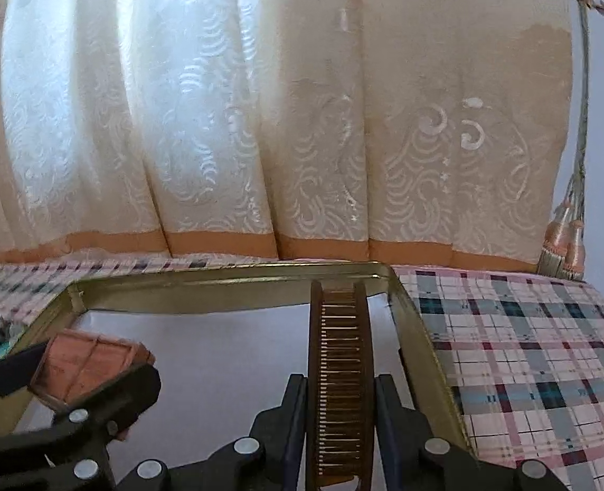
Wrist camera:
[INFO] true distance the point at (135,406) to the point at (307,50): 29.8 cm
[INFO] the point at (454,66) depth from viewpoint: 23.2 cm
[INFO] farther from lens, the point at (412,463) or the point at (509,413): the point at (509,413)
[INFO] farther item, the point at (135,406) vs the point at (307,50): the point at (307,50)
[INFO] depth to the point at (300,348): 21.8 cm
